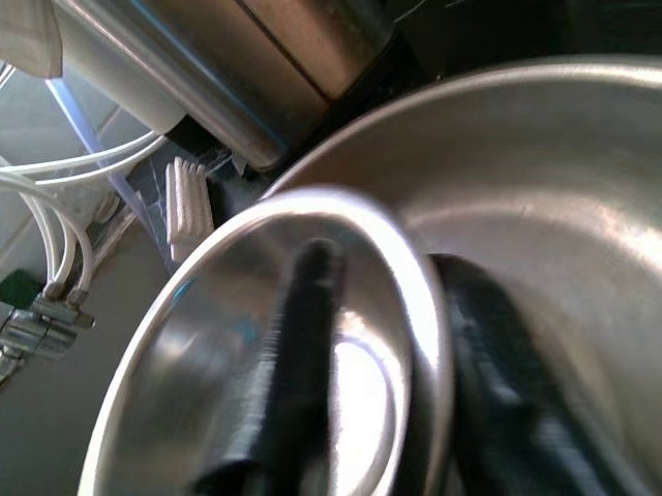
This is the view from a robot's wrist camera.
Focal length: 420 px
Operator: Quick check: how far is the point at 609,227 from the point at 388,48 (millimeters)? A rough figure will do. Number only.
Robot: 149
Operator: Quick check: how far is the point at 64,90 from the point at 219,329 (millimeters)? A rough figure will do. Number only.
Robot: 326
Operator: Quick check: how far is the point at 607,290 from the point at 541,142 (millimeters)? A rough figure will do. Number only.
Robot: 43
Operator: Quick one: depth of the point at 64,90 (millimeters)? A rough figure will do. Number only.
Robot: 348
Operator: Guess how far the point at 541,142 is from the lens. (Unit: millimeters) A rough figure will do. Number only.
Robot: 115
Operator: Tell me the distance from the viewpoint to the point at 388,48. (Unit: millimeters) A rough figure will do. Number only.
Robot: 213
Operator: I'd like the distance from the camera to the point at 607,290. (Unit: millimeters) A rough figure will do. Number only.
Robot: 107
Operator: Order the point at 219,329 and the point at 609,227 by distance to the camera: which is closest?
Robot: point at 609,227
